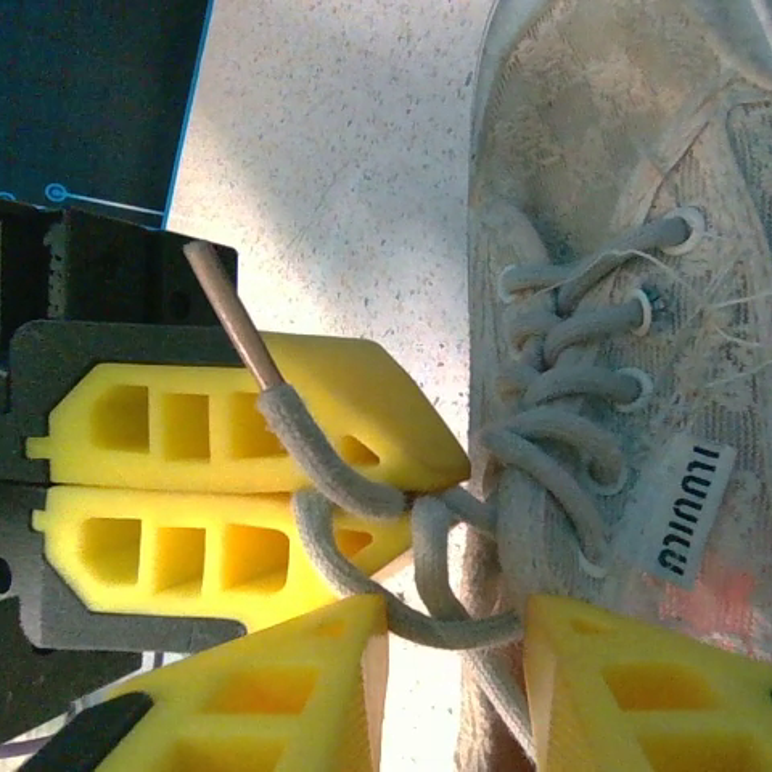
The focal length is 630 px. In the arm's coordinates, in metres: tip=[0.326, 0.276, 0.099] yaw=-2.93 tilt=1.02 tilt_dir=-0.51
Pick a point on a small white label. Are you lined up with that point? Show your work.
Small white label: at (674, 502)
Spot straight below the gripper: (461, 625)
Error right in the image ≈ 0.012 m
Error up in the image ≈ 0.017 m
Image right, in the arm's axes = (cos(yaw), sin(yaw)) = (cos(-2.93), sin(-2.93)) = (-0.978, -0.210)
Image up, in the arm's axes = (-sin(yaw), cos(yaw)) = (0.210, -0.978)
Move = error right × image right + error up × image up = 0.012 × (-0.978, -0.210) + 0.017 × (0.210, -0.978) = (-0.008, -0.019) m
Goal = tip + move = (0.326, 0.276) + (-0.008, -0.019) = (0.318, 0.257) m
Length of the move = √((-0.008)² + (-0.019)²) = 0.021 m
Lined up (within 0.02 m)? 0.021 ≥ 0.02, so no
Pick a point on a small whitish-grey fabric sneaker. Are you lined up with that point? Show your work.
Small whitish-grey fabric sneaker: at (710, 248)
Spot straight below the gripper: (461, 625)
Error right in the image ≈ 0.021 m
Error up in the image ≈ 0.062 m
Image right, in the arm's axes = (cos(yaw), sin(yaw)) = (cos(-2.93), sin(-2.93)) = (-0.978, -0.210)
Image up, in the arm's axes = (-sin(yaw), cos(yaw)) = (0.210, -0.978)
Move = error right × image right + error up × image up = 0.021 × (-0.978, -0.210) + 0.062 × (0.210, -0.978) = (-0.008, -0.065) m
Goal = tip + move = (0.326, 0.276) + (-0.008, -0.065) = (0.318, 0.211) m
Length of the move = √((-0.008)² + (-0.065)²) = 0.065 m
Lined up (within 0.02 m)? 0.065 ≥ 0.02, so no
